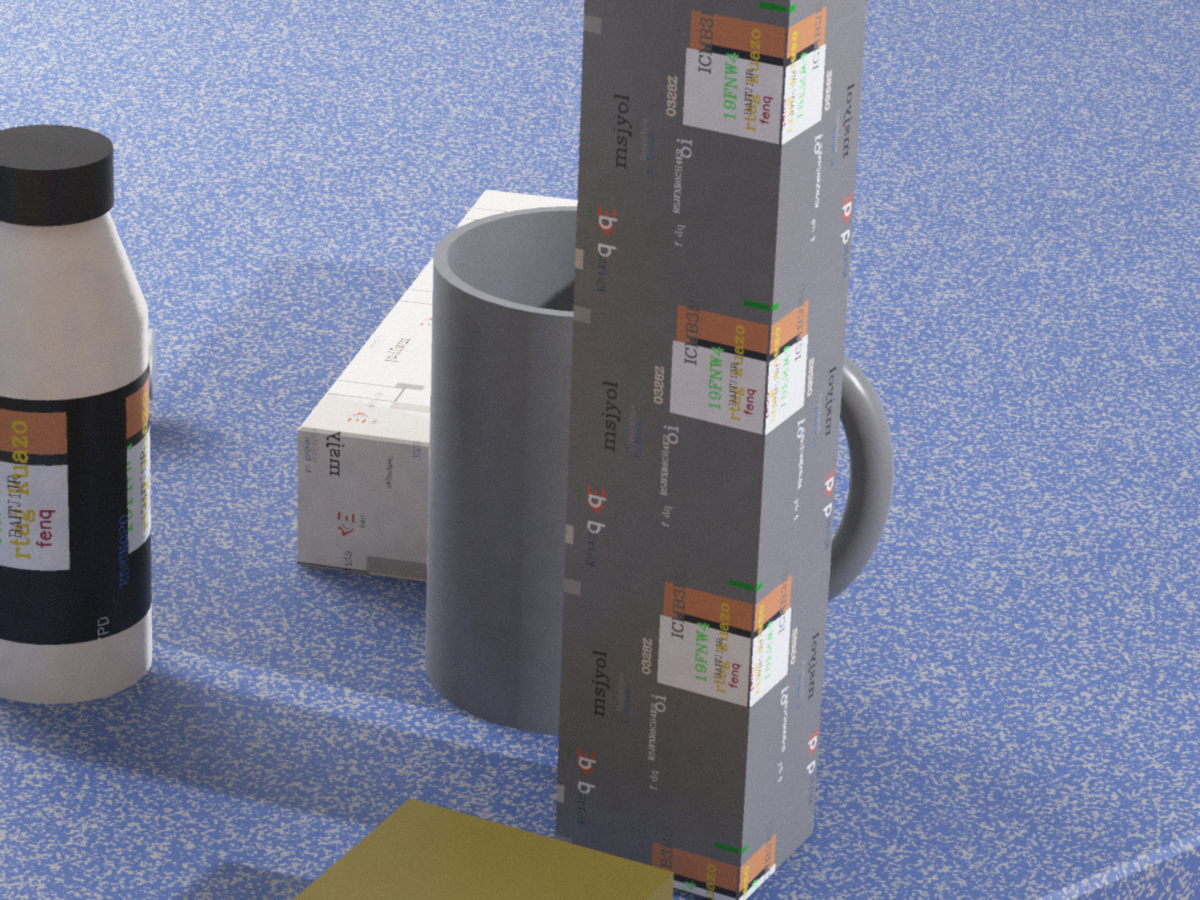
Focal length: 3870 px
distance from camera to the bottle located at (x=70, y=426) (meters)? 0.854 m.
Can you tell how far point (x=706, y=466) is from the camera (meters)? 0.772 m.
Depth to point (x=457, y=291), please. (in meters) 0.848 m.
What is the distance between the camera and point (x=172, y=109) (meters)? 1.262 m.
